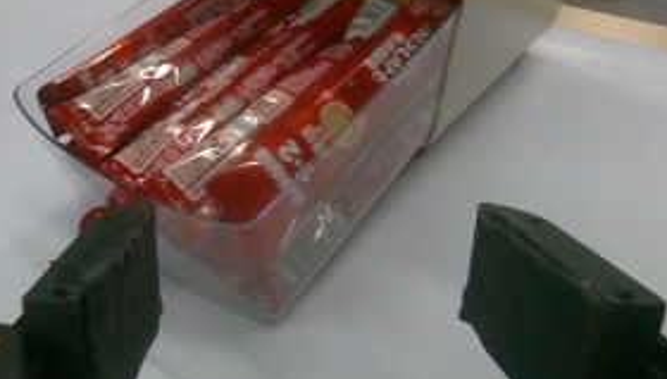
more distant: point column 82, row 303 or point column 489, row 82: point column 489, row 82
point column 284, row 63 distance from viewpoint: 20.7 cm
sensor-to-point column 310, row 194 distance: 16.8 cm
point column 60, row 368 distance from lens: 6.3 cm
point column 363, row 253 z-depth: 21.5 cm
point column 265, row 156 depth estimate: 15.9 cm
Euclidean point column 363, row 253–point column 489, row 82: 12.2 cm
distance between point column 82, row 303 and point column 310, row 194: 10.9 cm
